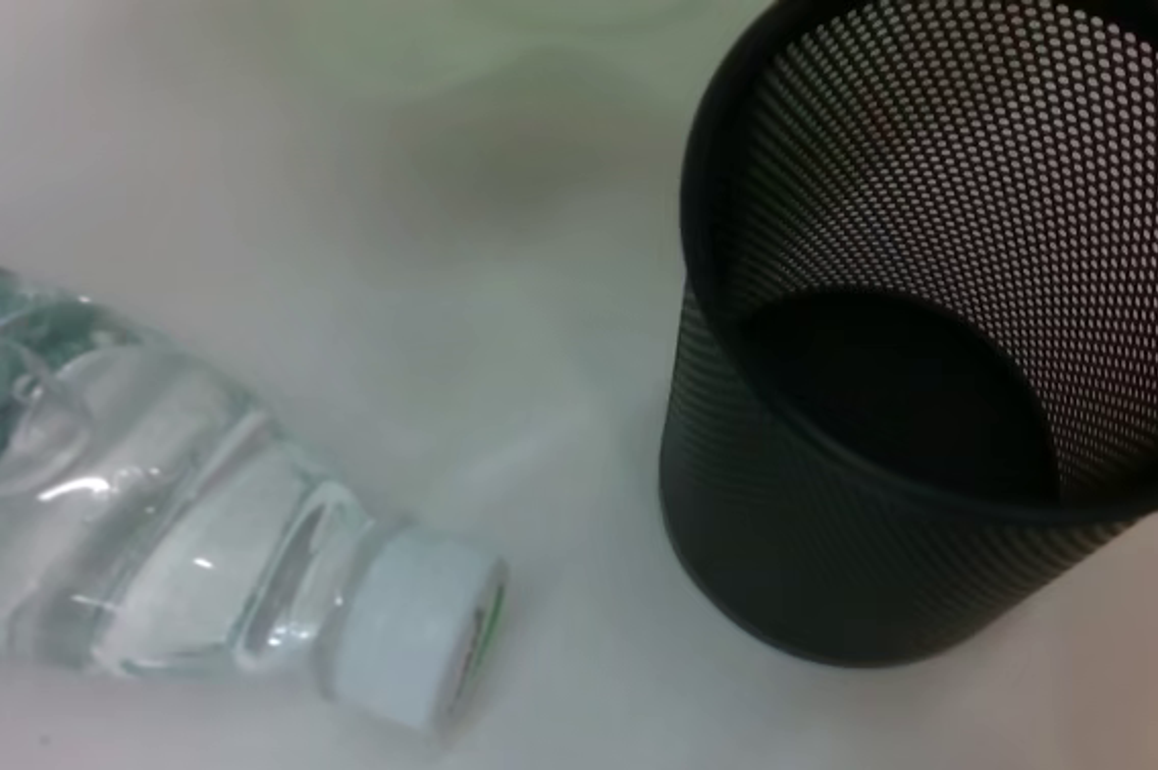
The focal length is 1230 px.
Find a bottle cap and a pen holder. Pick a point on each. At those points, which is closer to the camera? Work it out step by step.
Bottle cap: pixel (414, 624), depth ≈ 19.4 cm
Pen holder: pixel (975, 369), depth ≈ 25.7 cm
Compare the depths: 19.4 < 25.7
Answer: bottle cap
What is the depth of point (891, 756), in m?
0.23
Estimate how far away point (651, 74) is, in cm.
28.1
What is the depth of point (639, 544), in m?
0.25
